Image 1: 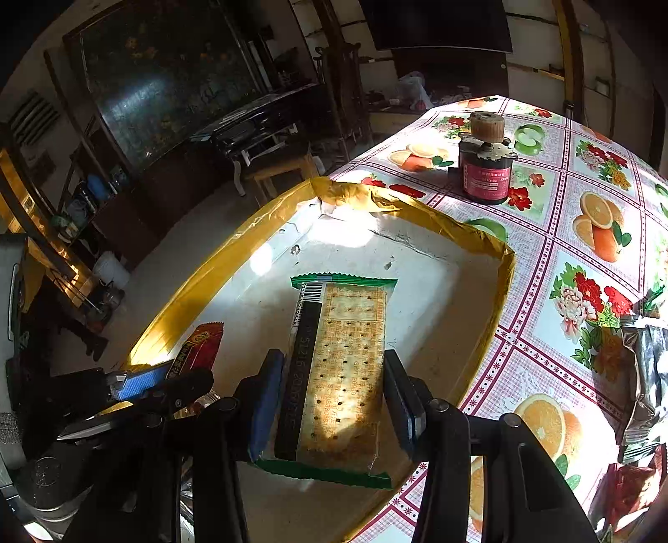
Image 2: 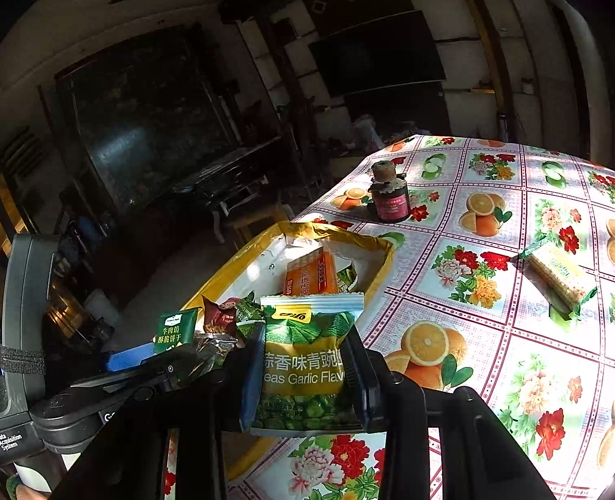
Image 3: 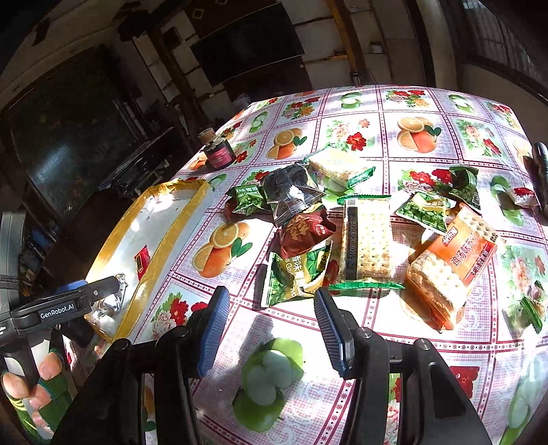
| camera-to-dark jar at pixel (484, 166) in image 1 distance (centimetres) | 18.9 |
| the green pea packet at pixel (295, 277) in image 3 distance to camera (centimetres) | 16.9 |
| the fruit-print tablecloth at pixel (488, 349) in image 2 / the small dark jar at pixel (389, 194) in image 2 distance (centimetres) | 25.1 |
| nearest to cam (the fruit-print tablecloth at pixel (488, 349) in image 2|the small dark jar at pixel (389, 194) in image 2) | fruit-print tablecloth |
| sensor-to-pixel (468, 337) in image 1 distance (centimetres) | 14.6 |
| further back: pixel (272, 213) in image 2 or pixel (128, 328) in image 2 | pixel (128, 328) in image 2 |
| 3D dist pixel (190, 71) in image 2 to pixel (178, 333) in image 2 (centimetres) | 370.6 |
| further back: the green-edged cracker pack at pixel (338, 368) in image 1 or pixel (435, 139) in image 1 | pixel (435, 139) in image 1 |
